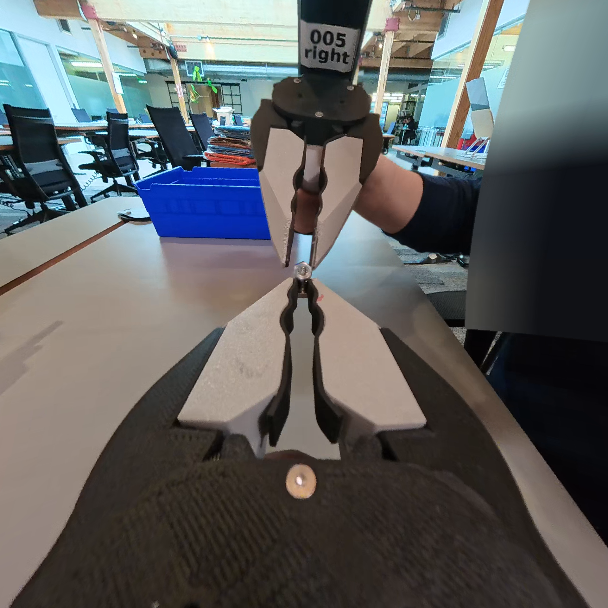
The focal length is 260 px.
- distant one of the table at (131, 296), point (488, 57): point (488, 57)
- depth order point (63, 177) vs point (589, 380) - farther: point (63, 177)
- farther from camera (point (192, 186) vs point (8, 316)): point (192, 186)
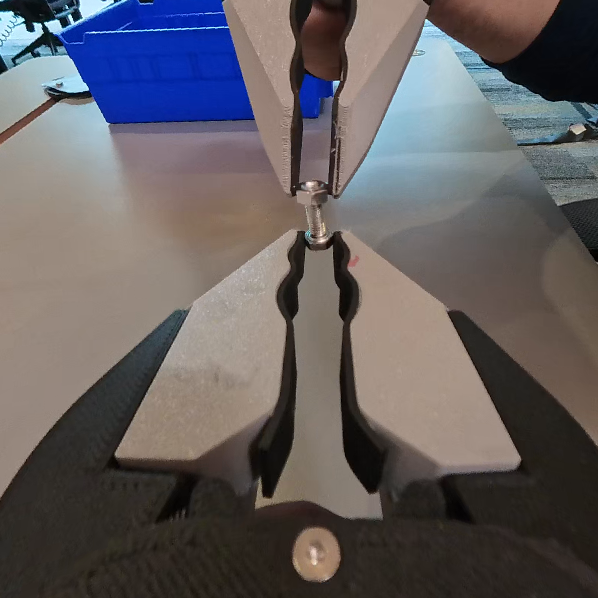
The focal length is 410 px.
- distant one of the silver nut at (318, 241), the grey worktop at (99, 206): grey worktop
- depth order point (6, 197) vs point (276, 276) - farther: point (6, 197)
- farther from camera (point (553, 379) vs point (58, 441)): point (553, 379)
